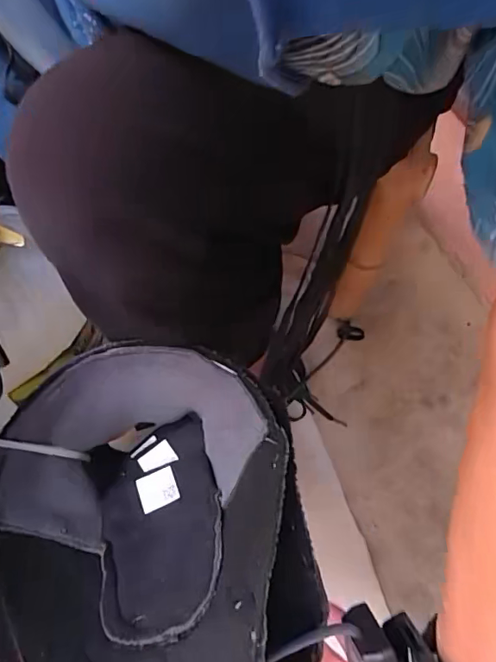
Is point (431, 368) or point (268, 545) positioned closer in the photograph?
point (268, 545)

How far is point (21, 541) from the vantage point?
257 mm

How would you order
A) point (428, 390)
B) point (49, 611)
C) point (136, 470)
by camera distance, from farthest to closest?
point (428, 390), point (136, 470), point (49, 611)

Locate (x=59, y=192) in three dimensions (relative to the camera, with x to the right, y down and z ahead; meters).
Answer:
(-0.084, -0.060, 0.223)

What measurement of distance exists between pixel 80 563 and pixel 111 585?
2.5cm

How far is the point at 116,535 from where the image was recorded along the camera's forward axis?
29.1 cm

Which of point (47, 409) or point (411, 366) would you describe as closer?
point (47, 409)

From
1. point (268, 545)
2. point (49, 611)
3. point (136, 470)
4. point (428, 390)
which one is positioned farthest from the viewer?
point (428, 390)

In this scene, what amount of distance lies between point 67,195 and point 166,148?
0.161 feet

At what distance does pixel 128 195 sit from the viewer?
22.0cm

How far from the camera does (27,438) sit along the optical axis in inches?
11.32

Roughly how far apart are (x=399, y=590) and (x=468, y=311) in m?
0.419

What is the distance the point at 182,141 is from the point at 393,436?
20.55 inches

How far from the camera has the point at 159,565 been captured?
26.5cm

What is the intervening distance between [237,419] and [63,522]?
12.5 centimetres

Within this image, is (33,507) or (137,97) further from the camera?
(33,507)

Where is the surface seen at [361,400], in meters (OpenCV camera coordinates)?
(0.153, 0.099, 0.652)

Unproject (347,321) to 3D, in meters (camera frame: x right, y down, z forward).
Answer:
(0.140, -0.008, 0.704)

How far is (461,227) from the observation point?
2.486 feet

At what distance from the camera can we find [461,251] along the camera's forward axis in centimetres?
75.5

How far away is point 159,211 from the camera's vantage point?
0.220 metres

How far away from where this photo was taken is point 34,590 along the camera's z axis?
9.25 inches
